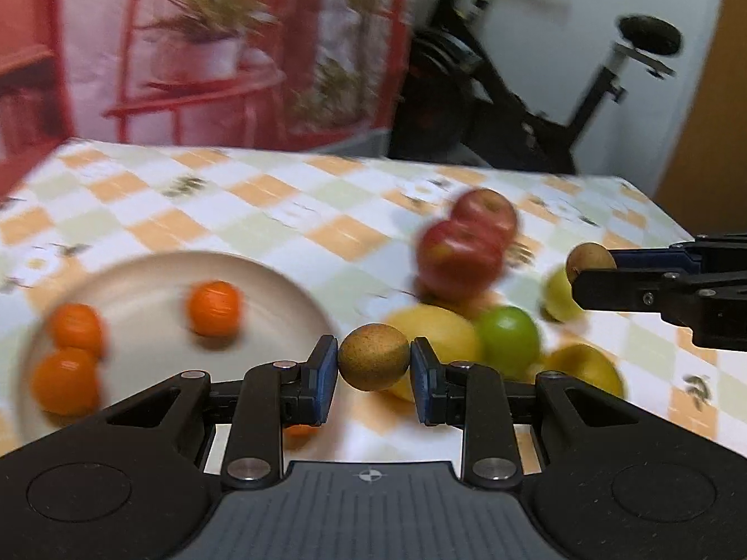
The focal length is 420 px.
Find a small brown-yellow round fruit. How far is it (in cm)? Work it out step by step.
Pixel: (374, 355)
Edge pixels: (373, 323), (373, 390)
Span in pixels = 390 - 323 = 67 px
True span ≈ 2.5 cm
Depth = focal length * true span / span in pixels = 420 * 2.5 / 67 = 15.7 cm
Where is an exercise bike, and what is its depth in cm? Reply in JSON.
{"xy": [439, 113], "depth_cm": 138.4}
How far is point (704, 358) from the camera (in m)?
0.28
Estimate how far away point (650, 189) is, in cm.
125.5
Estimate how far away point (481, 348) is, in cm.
24.1
